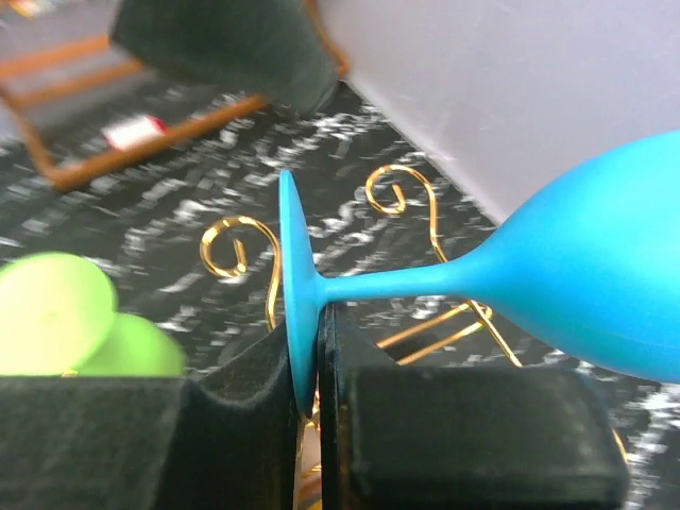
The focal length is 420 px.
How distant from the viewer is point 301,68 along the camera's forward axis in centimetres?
11.7

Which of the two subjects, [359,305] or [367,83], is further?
[367,83]

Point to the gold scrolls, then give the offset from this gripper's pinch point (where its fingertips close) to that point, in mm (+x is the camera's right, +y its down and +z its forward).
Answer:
(395,192), offset (89, -114, 469)

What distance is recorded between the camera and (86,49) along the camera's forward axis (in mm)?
497

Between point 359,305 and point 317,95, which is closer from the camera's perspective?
point 317,95

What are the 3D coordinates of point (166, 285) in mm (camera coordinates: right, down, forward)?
(-224, 34, 536)

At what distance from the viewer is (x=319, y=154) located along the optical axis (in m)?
0.651

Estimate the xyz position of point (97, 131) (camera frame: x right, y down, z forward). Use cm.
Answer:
(-37.0, -19.4, 62.9)

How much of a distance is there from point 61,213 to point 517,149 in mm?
626

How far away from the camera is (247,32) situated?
0.119 m

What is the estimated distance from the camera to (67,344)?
0.231 m

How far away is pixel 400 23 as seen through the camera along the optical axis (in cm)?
59.5

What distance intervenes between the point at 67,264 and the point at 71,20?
17.47 inches

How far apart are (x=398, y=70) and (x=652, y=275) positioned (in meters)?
0.617

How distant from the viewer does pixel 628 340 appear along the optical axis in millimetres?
110

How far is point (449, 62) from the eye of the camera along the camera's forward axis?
56.4 centimetres

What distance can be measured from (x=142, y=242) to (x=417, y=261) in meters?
0.374

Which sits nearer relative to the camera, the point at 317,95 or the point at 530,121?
the point at 317,95
